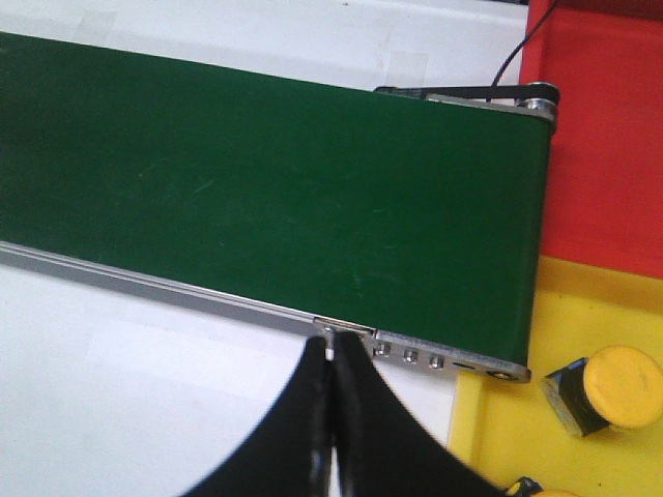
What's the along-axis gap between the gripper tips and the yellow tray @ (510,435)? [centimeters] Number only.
14.9
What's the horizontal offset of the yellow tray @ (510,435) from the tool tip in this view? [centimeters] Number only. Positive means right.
+10.5
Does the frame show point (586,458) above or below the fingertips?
below
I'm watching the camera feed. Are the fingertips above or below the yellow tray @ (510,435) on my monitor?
above
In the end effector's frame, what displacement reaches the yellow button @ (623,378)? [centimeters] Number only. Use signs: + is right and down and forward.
+13.6, +7.8, +10.8
